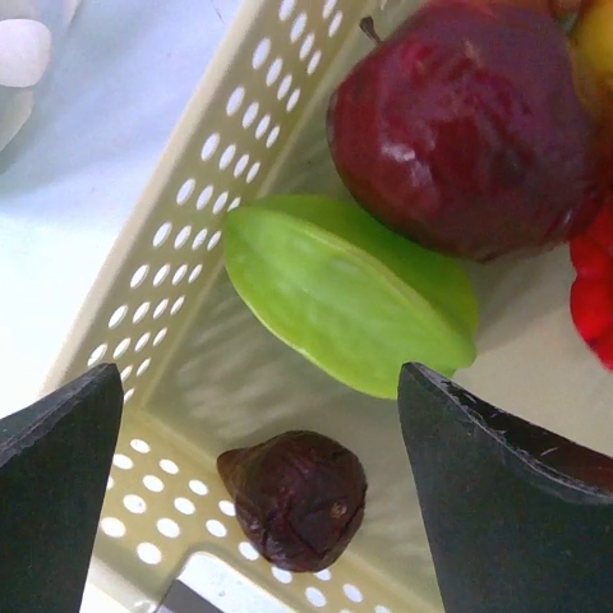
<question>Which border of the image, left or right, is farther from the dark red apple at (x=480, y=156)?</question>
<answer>left</answer>
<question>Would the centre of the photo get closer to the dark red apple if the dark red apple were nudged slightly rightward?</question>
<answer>no</answer>
